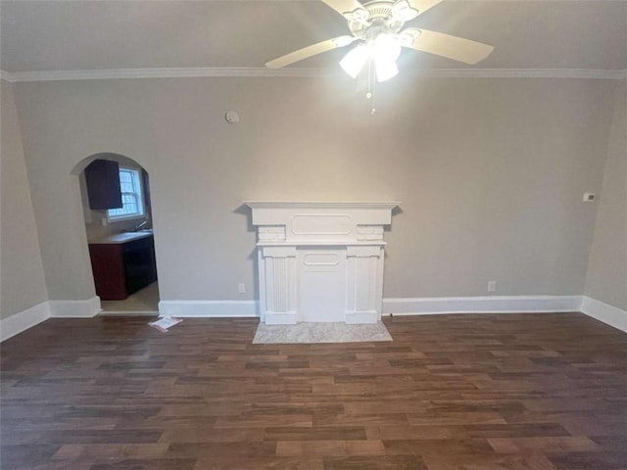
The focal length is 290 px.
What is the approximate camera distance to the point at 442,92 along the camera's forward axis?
3051mm

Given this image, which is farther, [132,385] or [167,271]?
[167,271]

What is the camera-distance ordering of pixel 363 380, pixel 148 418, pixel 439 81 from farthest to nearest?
pixel 439 81, pixel 363 380, pixel 148 418

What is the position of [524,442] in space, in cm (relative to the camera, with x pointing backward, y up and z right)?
(-173, -122, 125)

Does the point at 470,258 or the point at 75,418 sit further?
the point at 470,258

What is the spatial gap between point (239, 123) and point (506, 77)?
2814 millimetres

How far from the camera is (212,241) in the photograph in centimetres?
328

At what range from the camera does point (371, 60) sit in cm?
201

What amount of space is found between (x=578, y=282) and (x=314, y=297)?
10.2 feet

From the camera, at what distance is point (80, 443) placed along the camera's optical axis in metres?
1.74

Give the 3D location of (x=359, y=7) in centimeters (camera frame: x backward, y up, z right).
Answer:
(-149, 115, 23)

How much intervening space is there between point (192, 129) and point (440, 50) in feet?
7.98

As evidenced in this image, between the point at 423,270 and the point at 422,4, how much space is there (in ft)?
8.52

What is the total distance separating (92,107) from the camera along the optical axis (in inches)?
120

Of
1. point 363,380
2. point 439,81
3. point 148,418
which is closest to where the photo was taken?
point 148,418

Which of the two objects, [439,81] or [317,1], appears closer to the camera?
[317,1]

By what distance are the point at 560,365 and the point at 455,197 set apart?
5.85ft

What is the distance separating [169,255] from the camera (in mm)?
3295

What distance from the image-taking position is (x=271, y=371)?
2389mm

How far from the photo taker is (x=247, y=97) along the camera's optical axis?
304cm

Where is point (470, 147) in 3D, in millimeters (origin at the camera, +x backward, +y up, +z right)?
(-3160, 945, 1695)

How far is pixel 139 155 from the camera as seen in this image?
10.2 ft

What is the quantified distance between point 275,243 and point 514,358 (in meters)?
2.43
